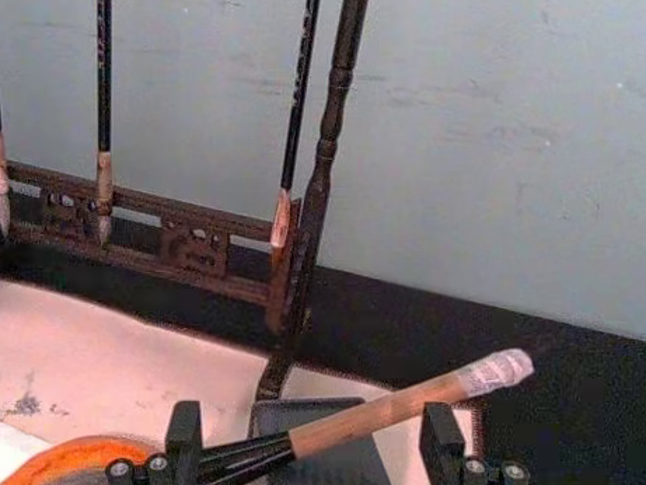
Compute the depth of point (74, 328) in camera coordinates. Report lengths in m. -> ~0.389 m.
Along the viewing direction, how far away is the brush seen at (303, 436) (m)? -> ~0.251 m.
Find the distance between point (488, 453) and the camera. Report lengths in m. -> ~0.351 m.
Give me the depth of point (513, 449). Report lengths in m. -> ~0.359 m.
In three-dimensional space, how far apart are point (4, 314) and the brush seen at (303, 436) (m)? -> ~0.268 m.
